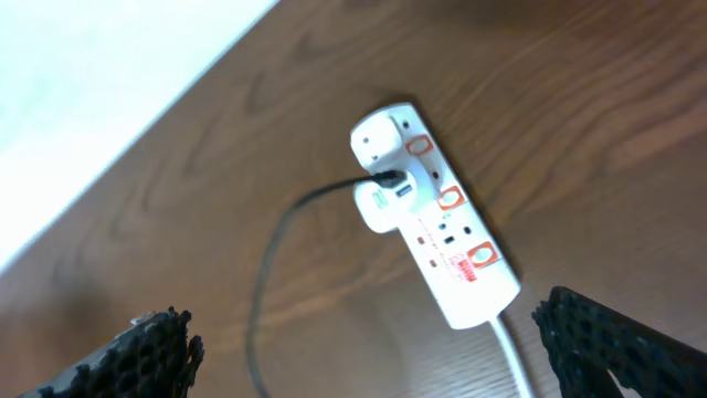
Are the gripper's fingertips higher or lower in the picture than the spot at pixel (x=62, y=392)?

Higher.

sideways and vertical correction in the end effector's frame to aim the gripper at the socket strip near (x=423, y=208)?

63 mm right; 70 mm down.

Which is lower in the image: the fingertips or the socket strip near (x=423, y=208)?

The fingertips.

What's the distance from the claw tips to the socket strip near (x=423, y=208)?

Approximately 233 mm.

